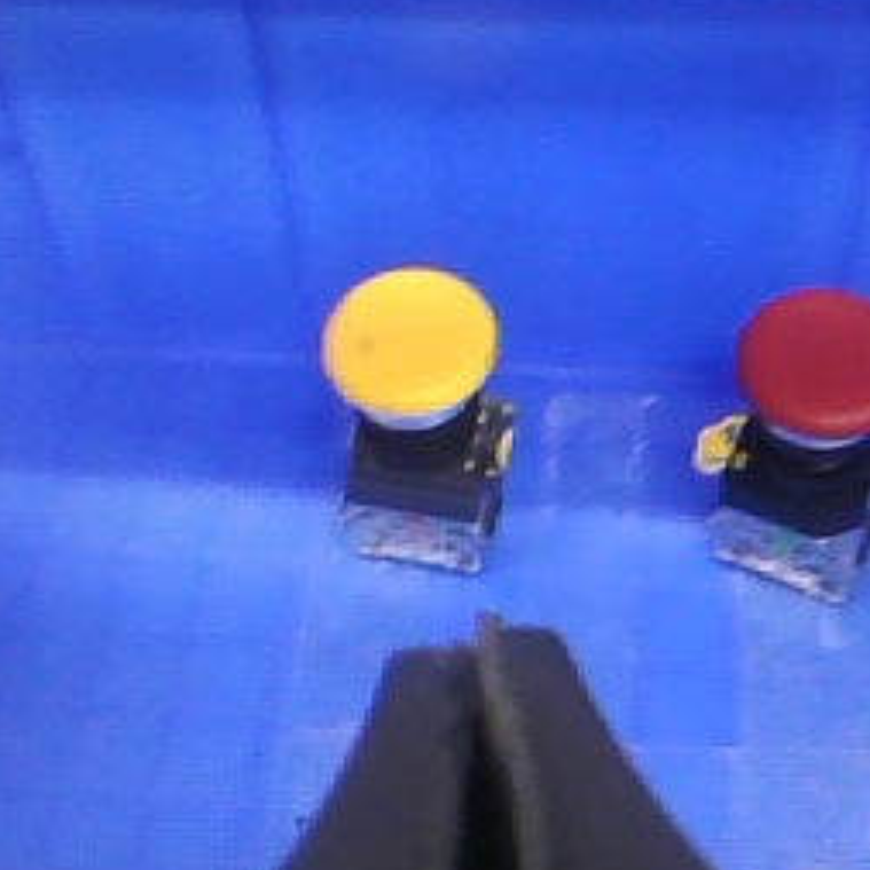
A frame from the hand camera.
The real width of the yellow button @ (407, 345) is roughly 0.04 m.
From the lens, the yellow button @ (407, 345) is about 0.35 m away.
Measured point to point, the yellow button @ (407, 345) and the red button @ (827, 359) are 0.09 m apart.
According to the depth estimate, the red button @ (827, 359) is 0.35 m from the camera.
